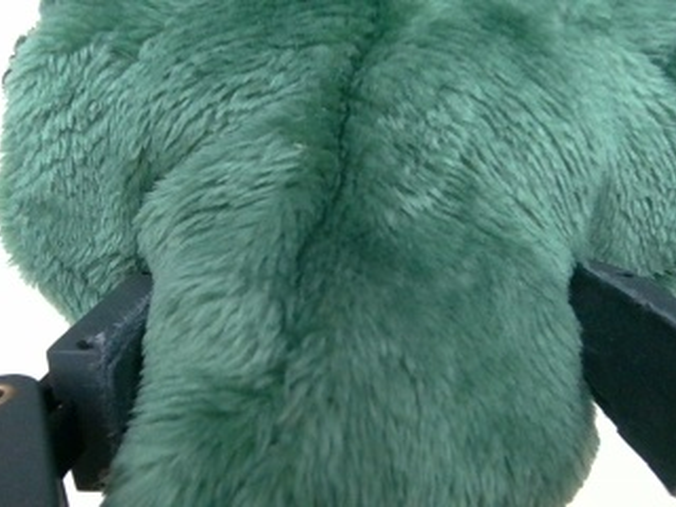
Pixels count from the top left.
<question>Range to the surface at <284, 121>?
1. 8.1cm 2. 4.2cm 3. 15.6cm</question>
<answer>1. 8.1cm</answer>
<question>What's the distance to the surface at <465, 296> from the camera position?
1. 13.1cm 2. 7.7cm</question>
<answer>2. 7.7cm</answer>
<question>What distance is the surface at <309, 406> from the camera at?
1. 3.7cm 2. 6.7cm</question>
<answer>2. 6.7cm</answer>
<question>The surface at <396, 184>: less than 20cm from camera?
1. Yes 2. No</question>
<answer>1. Yes</answer>
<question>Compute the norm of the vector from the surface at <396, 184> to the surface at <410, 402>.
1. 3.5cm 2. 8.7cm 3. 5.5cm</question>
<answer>1. 3.5cm</answer>
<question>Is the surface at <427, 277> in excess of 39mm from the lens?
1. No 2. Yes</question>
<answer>2. Yes</answer>
